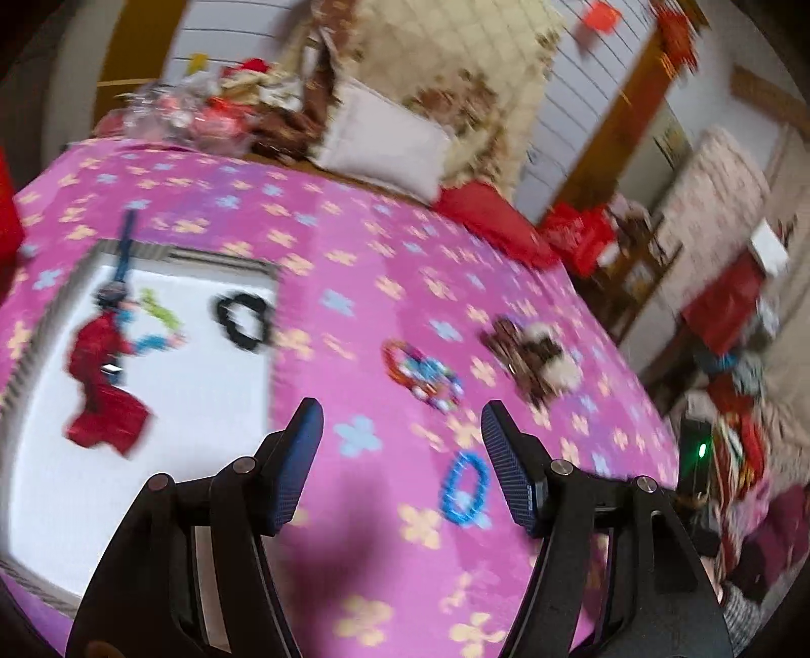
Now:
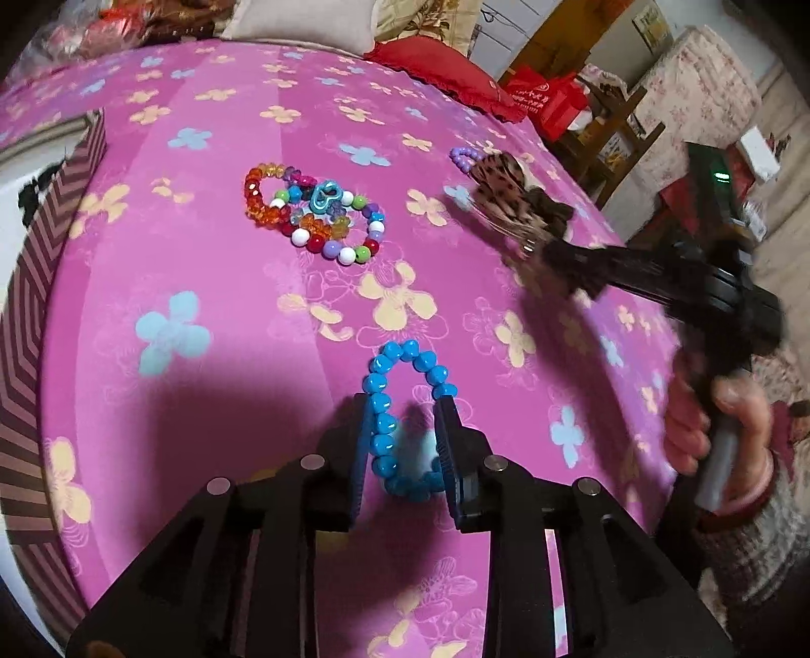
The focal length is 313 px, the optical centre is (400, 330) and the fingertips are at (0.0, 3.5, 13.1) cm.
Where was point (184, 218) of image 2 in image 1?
[352, 370]
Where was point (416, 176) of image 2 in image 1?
[477, 345]
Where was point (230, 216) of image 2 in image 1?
[379, 373]
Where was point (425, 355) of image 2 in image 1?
[481, 461]
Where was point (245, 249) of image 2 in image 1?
[391, 396]
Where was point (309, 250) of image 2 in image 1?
[423, 401]
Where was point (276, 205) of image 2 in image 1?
[405, 372]
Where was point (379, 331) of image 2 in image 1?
[459, 449]
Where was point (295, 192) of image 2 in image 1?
[413, 363]
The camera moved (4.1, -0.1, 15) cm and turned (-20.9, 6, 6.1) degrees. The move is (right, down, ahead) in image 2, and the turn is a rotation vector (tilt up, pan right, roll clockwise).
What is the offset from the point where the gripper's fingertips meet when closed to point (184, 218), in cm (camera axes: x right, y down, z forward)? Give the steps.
Same point in image 1: (352, 370)
Lens distortion: too large to triangulate
Depth: about 13.2 cm
Right of the camera: about -11.8 cm
Down from the camera: about -6.1 cm
Offset = (right, down, depth) - fingertips = (-11.8, -6.1, 13.2) - (0.0, 3.5, 13.1) = (-11.8, -9.6, 0.1) cm
Would closing now pinch that exact spot? no
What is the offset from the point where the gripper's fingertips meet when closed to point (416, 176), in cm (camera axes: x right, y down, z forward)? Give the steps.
Same point in image 1: (477, 345)
Lens distortion: too large to triangulate
Depth: about 25.1 cm
Right of the camera: about 1.4 cm
Down from the camera: about -13.5 cm
Offset = (right, down, depth) - fingertips = (1.4, -13.5, 25.1) - (0.0, 3.5, 13.1) = (1.4, -17.0, 12.0) cm
Would closing now pinch that exact spot? no
